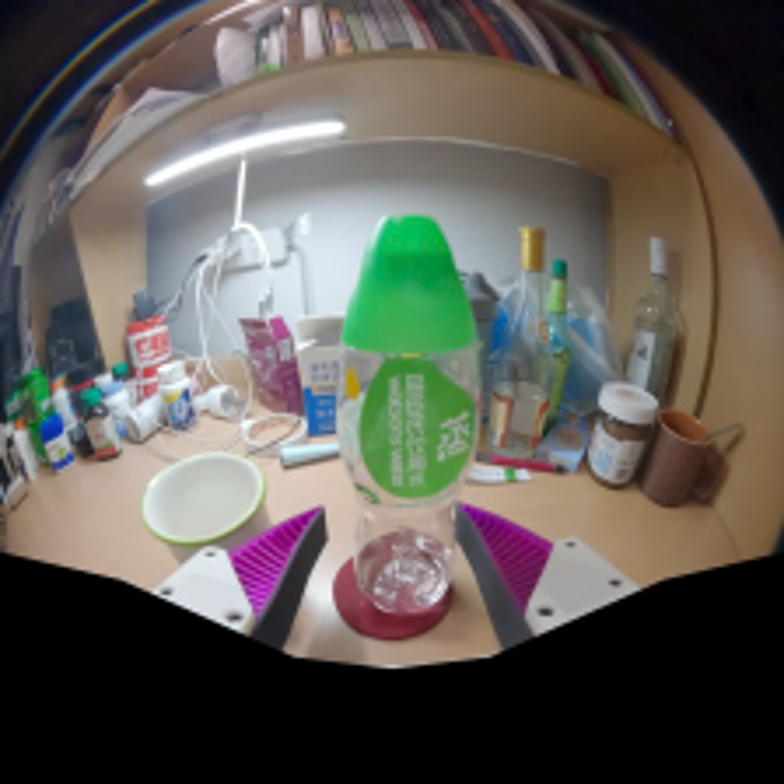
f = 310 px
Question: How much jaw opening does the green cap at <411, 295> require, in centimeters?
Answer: roughly 3.8 cm

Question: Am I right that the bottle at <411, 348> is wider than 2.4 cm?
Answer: yes

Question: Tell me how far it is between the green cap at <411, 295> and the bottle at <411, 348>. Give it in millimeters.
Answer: roughly 18 mm

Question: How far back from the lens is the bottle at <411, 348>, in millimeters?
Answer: roughly 106 mm

